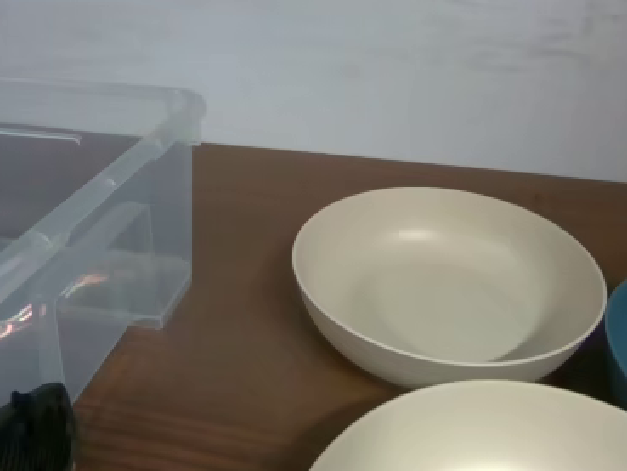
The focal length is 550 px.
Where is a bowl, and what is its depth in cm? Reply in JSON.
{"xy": [452, 288], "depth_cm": 41.2}
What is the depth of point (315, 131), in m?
0.63
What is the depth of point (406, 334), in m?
0.37
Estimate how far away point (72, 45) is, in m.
0.62
